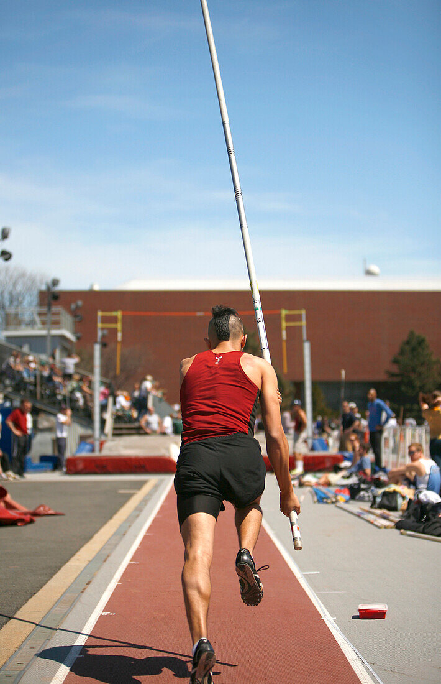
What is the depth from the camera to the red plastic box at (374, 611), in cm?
482.0
